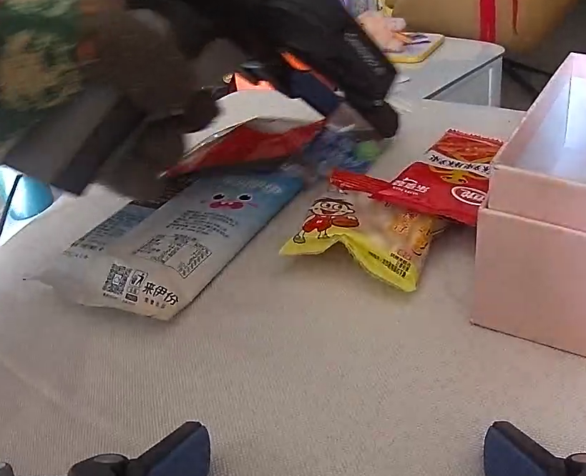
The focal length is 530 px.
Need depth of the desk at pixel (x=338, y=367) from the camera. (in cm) Roughly 18.7 cm
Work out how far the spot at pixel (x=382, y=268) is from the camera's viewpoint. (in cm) Roughly 21.9 cm
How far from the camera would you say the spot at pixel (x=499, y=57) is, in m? Roughly 1.030 m
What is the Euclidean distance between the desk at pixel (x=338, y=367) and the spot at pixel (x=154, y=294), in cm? Roughly 8.8 cm
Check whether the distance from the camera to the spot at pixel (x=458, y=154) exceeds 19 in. Nope
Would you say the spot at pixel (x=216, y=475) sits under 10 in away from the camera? Yep
